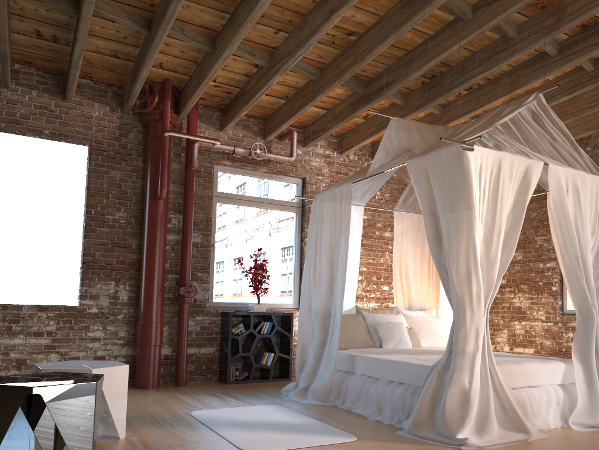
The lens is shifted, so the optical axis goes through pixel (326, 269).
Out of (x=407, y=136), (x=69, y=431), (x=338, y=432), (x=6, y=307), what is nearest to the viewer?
(x=69, y=431)

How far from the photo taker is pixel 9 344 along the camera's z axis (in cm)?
521

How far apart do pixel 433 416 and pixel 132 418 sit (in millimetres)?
2339

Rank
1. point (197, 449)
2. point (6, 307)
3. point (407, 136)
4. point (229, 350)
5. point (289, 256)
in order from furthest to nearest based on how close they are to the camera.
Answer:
point (289, 256)
point (229, 350)
point (6, 307)
point (407, 136)
point (197, 449)

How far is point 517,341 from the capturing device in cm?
742

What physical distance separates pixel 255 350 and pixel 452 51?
13.3 ft

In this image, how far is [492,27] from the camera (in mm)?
4325

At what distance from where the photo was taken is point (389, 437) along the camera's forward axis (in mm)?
3640

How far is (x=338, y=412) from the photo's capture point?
4486 mm

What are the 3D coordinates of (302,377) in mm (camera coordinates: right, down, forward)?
(-226, 1072, 5162)

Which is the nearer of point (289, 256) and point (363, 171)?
point (363, 171)

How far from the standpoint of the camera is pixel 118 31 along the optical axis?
4.80 metres

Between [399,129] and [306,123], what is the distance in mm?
2397

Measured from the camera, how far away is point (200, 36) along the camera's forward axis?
4.84 metres

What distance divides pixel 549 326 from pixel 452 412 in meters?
4.12

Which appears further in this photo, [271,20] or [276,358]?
[276,358]

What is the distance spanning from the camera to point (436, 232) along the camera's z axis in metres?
3.98

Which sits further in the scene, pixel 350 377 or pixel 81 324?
pixel 81 324

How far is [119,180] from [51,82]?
120cm

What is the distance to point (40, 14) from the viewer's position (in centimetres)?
454

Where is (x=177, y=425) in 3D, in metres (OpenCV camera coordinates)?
(-1.10, 1.17, 3.87)

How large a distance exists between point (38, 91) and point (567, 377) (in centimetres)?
590

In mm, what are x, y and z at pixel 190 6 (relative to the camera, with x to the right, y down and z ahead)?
(-1170, -2265, 4441)
